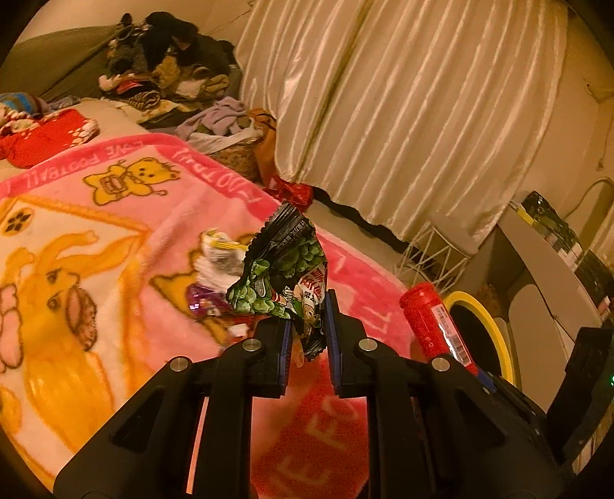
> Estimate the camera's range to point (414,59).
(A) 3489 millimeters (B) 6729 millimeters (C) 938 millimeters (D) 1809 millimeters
C
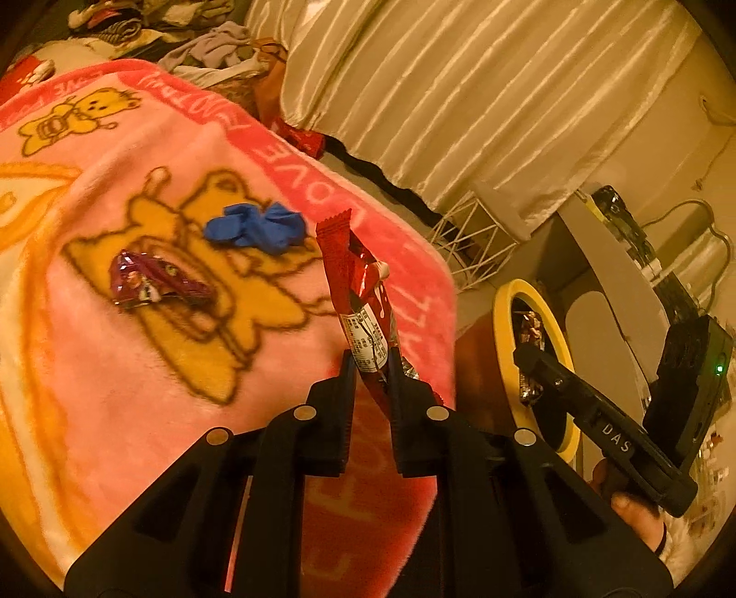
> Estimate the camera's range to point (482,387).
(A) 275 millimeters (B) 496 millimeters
A
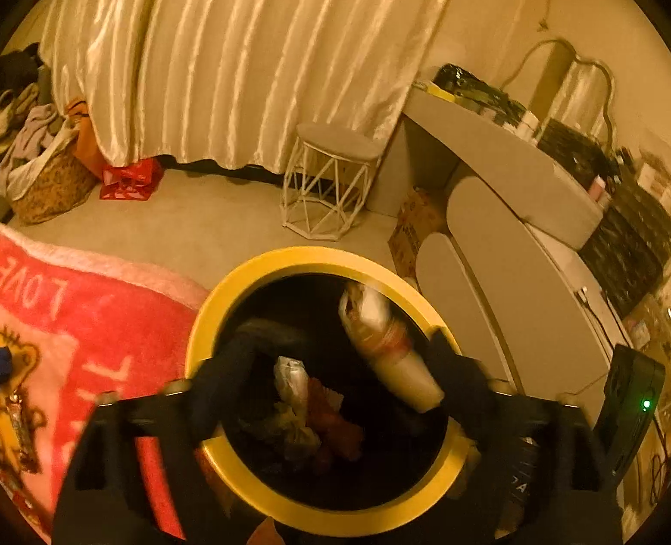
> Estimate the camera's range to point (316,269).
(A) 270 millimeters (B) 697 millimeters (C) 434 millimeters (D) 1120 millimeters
A
